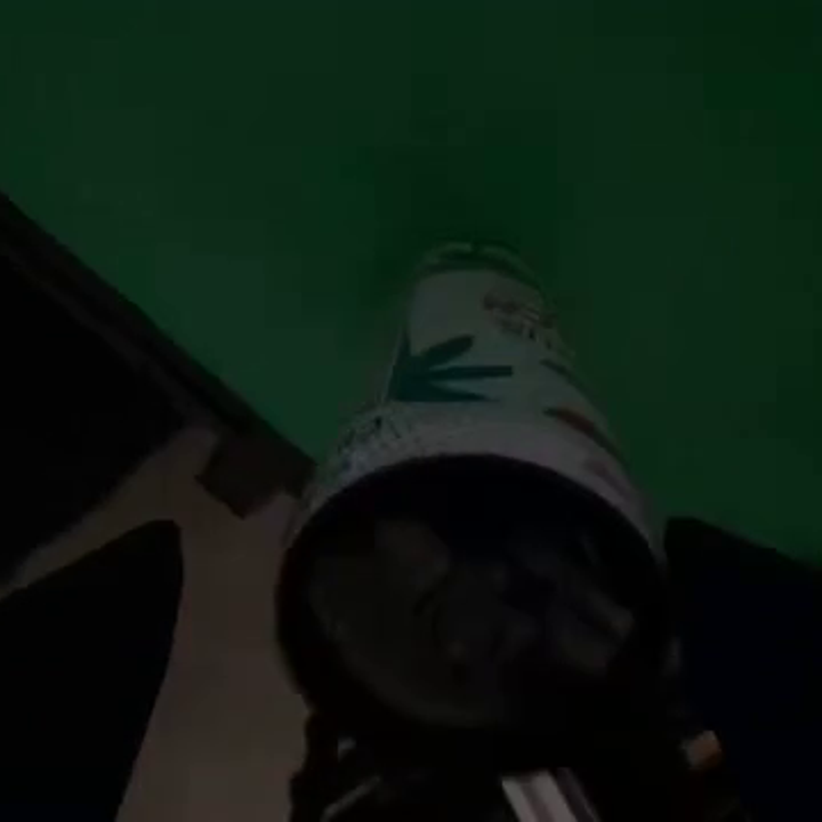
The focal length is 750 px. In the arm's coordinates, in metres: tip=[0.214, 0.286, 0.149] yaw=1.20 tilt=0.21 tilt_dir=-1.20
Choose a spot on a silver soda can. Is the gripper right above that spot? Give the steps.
Silver soda can: at (476, 492)
Going straight down, the gripper lands at: (414, 540)
Gap right in the image ≈ 0.008 m
Gap up in the image ≈ 0.009 m
Image right, in the arm's axes = (cos(yaw), sin(yaw)) = (cos(1.20), sin(1.20)) = (0.362, 0.932)
Image up, in the arm's axes = (-sin(yaw), cos(yaw)) = (-0.932, 0.362)
Move = gap right · image right + gap up · image up = 0.008 · (0.362, 0.932) + 0.009 · (-0.932, 0.362) = (-0.005, 0.011) m
Goal = tip + move = (0.214, 0.286) + (-0.005, 0.011) = (0.209, 0.297) m
Length of the move = √((-0.005)² + 0.011²) = 0.012 m
Lined up (within 0.02 m)? 0.012 < 0.02, so yes
